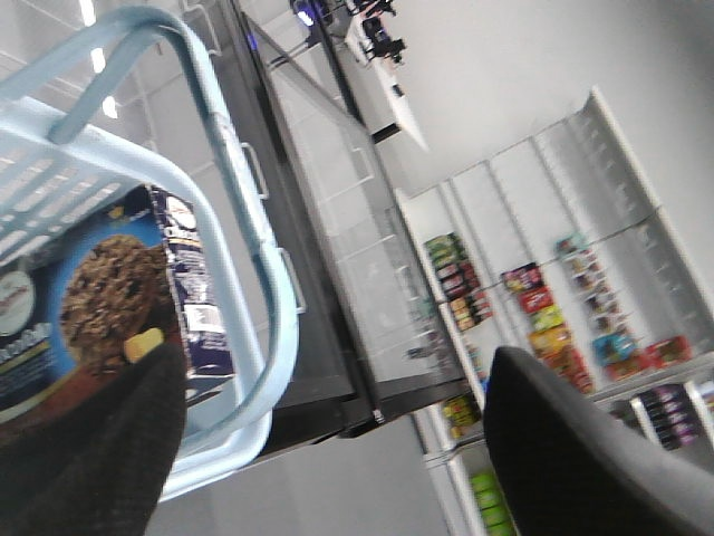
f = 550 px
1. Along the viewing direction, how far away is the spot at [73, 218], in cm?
About 32.3cm
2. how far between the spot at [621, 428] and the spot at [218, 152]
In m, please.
About 0.160m
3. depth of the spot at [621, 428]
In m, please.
About 0.088m
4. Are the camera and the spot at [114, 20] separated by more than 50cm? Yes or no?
No
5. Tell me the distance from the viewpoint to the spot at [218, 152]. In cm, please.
About 20.4cm
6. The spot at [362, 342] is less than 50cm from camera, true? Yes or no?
No
